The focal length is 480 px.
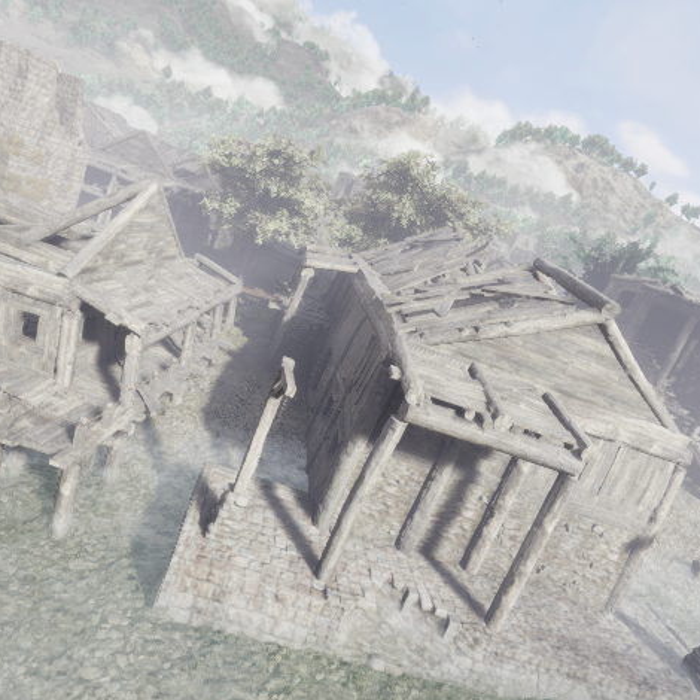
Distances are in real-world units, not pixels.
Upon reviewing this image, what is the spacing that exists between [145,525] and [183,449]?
3.65 meters

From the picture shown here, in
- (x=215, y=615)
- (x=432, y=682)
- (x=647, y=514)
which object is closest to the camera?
(x=215, y=615)

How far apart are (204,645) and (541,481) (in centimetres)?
997

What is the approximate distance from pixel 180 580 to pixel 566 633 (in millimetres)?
10619

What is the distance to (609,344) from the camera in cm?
1343

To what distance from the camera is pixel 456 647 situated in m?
12.5

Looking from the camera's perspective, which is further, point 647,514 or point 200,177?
point 200,177

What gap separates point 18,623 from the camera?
9.54 meters

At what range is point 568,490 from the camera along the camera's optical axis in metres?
12.2

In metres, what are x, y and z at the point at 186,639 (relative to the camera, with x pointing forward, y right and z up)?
(10.60, -3.64, -6.34)

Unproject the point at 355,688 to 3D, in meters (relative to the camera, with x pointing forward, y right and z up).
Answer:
(11.28, 0.04, -7.58)

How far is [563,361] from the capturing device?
1360cm

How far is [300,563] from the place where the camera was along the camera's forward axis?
12.2 meters

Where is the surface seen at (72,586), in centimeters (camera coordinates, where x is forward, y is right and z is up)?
(1071, -641, -539)

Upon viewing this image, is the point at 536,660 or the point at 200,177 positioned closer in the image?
the point at 536,660

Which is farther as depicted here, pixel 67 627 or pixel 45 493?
pixel 45 493

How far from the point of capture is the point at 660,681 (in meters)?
14.1

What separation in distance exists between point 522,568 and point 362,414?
210 inches

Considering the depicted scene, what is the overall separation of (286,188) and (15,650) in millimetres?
26090

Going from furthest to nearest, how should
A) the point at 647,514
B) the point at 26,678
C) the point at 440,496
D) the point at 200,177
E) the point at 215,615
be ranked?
the point at 200,177 > the point at 647,514 > the point at 440,496 > the point at 215,615 > the point at 26,678

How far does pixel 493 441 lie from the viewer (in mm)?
11482

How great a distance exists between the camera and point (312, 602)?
11343 millimetres

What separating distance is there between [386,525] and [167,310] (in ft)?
31.2
